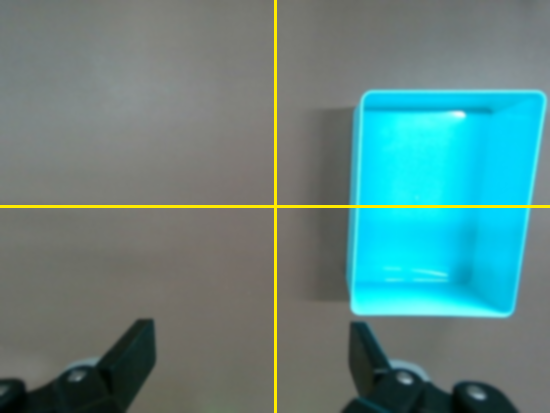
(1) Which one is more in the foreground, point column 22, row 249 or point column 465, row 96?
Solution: point column 465, row 96
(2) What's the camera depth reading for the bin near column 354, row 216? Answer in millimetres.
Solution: approx. 486 millimeters
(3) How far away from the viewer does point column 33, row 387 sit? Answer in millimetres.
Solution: approx. 653 millimeters
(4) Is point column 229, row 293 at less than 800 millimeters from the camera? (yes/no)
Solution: yes
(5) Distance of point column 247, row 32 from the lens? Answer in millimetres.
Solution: approx. 520 millimeters
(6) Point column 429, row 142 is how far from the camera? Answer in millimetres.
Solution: approx. 541 millimeters
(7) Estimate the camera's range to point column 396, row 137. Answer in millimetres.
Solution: approx. 542 millimeters
